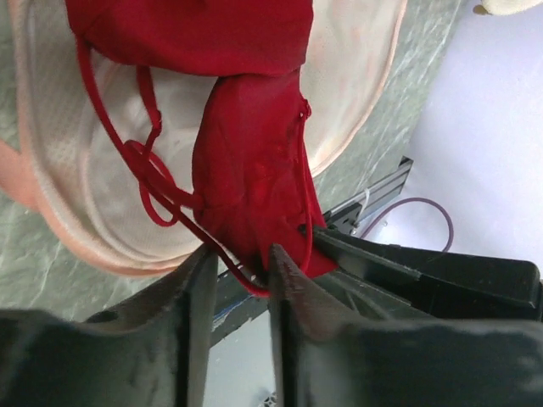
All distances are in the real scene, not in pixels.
Between point (511, 257) and point (424, 129), what's the distance? Round it.

roughly 0.26 m

Need depth of point (511, 257) from the camera. Round it.

roughly 0.62 m

How far does the camera sit from point (33, 108)? Round it.

roughly 0.15 m

Judging by depth only, is point (523, 359) nearer to the viewer than point (224, 292)?

yes

What's the camera's distance to point (424, 129)? Round it.

roughly 0.64 m

What depth does the camera see point (492, 316) at? Round it.

roughly 0.19 m

